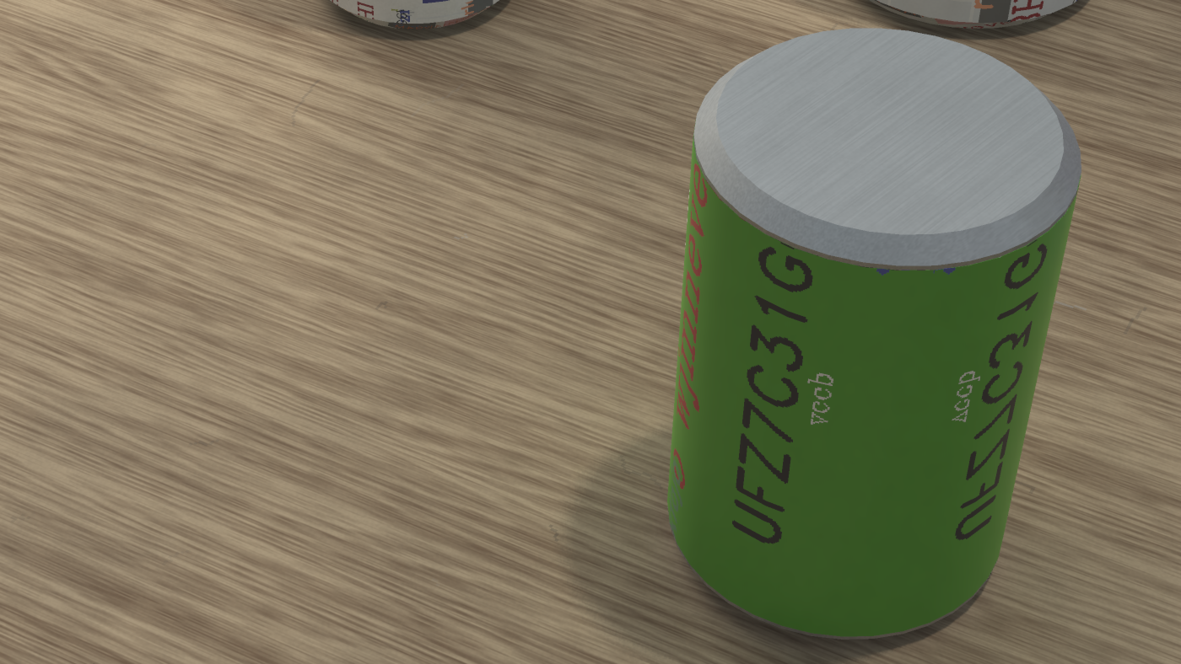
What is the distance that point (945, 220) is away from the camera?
0.409m

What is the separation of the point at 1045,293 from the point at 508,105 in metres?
0.224

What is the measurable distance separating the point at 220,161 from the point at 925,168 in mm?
238

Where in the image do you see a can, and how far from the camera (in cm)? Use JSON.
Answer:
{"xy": [862, 325], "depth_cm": 41.5}

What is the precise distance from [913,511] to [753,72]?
9.3 cm

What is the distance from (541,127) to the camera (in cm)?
61.1

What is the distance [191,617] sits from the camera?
1.568ft

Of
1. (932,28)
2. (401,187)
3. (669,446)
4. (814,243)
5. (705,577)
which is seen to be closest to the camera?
(814,243)

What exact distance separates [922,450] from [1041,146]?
6.3 cm

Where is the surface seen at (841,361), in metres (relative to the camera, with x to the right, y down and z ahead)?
(0.047, 0.005, 0.422)

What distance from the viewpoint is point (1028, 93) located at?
439 mm

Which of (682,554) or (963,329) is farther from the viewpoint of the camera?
(682,554)

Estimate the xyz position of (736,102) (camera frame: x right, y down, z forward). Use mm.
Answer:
(28, -44, 435)

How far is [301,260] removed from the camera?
567 millimetres

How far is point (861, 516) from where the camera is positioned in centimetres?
44.8

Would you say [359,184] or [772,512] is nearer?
[772,512]

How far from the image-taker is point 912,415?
0.430 meters

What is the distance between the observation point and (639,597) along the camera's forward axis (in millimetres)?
486
